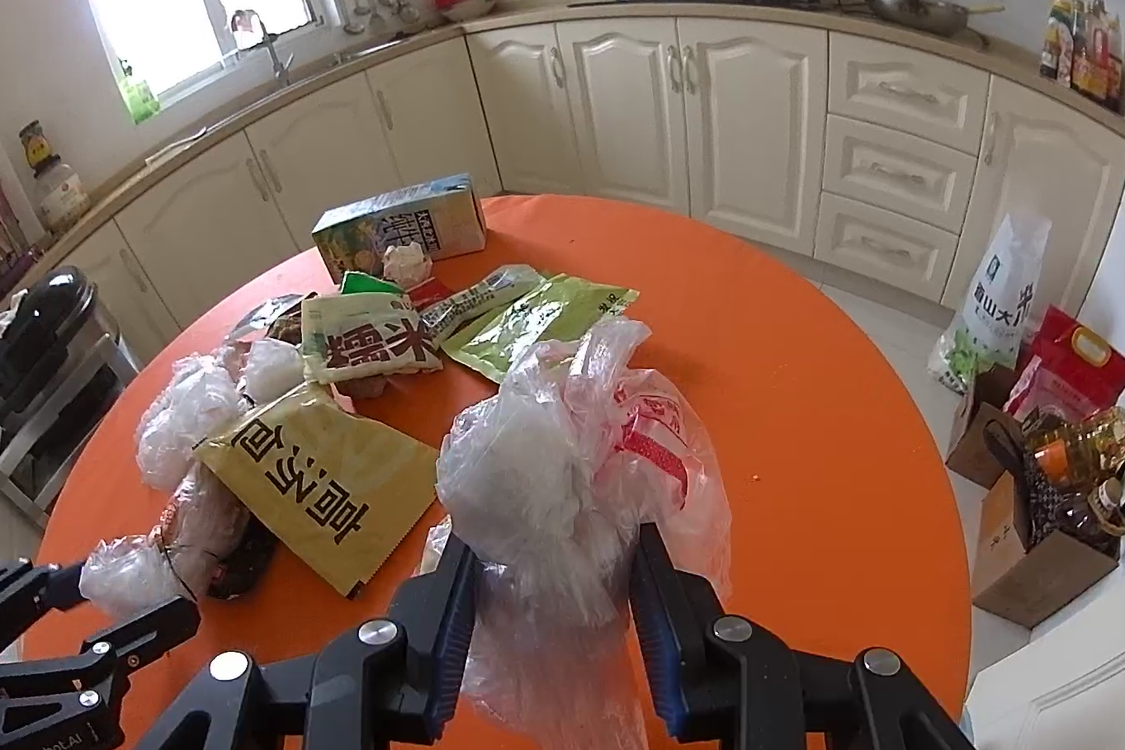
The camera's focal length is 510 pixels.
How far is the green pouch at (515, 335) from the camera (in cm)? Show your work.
Actual size ~ 8.3 cm
Edge pixels: (465, 364), (603, 285)
Apparent size = sqrt((603 - 465)**2 + (364 - 285)**2) = 159 px
Depth = focal length * actual size / apparent size = 510 * 8.3 / 159 = 26.6 cm
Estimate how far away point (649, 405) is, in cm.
12.3
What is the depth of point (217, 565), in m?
0.187
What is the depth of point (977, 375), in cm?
83.4
